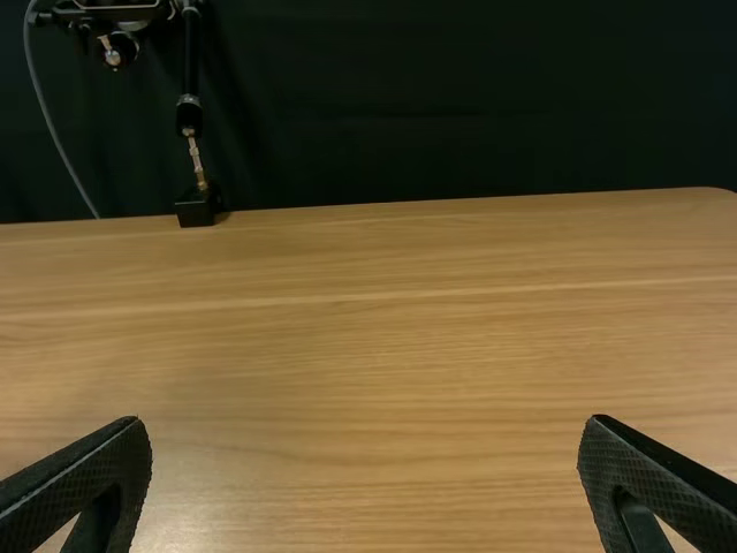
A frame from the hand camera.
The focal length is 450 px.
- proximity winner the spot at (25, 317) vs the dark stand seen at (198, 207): the spot at (25, 317)
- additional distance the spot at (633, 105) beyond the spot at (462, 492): 38 centimetres
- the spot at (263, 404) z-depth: 31 centimetres
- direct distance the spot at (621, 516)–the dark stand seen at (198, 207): 57 centimetres
